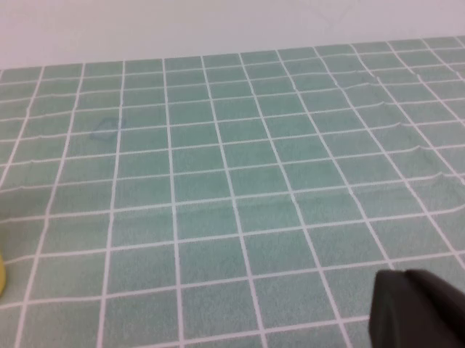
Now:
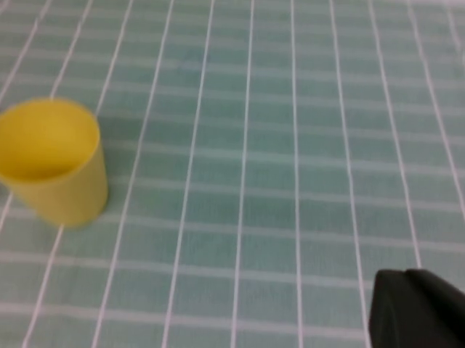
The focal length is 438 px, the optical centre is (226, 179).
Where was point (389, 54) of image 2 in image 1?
[309, 91]
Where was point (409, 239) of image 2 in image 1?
[381, 258]
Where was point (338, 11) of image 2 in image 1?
[251, 64]
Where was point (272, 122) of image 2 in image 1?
[201, 168]
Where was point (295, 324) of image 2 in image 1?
out of view
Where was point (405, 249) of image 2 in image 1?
[377, 269]
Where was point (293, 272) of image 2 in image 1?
[252, 324]
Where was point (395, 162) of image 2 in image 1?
[340, 183]
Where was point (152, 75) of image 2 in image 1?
[61, 147]
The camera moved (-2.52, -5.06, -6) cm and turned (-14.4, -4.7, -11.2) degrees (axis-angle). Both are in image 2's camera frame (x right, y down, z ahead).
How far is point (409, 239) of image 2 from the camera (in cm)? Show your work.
Same point in image 1: (381, 258)
Lens distortion: small
Without the rotation = (381, 258) rotated by (14.4, 4.7, 11.2) degrees = (411, 181)
Shift in y = 181 - 239 = -58 px
Pixels from centre = 181 - 179 = 2 px
Depth = (focal length × move down - pixels from centre × move ahead) / shift = (438 × (-5.06) - 2 × (-6)) / (-58) = (-2216.28 - (-12)) / (-58) = -2204.28 / (-58) = 38.0 cm
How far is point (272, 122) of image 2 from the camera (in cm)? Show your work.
Same point in image 1: (201, 168)
Lens distortion: small
Without the rotation = (201, 168) rotated by (14.4, 4.7, 11.2) degrees = (250, 54)
Shift in y = 54 - 122 = -68 px
Pixels from centre = 54 - 179 = -125 px
Depth = (focal length × move down - pixels from centre × move ahead) / shift = (438 × (-5.06) - (-125) × (-6)) / (-68) = (-2216.28 - 750) / (-68) = -2966.28 / (-68) = 43.6 cm
